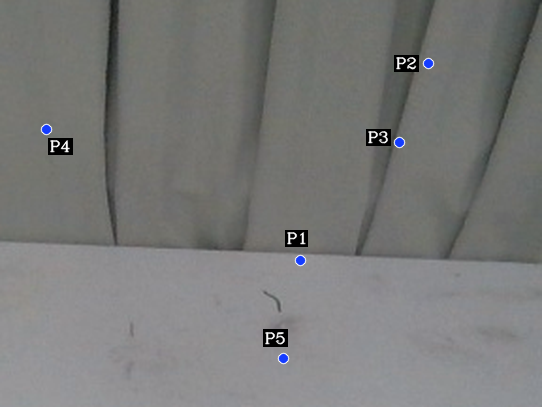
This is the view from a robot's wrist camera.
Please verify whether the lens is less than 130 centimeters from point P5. Yes.
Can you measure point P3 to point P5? Around 21.2 centimeters.
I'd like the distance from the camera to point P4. Around 61.6 centimeters.
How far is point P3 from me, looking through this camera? Around 64.8 centimeters.
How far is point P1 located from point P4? Around 25.4 centimeters.
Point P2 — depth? Around 61.2 centimeters.
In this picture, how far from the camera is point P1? Around 69.6 centimeters.
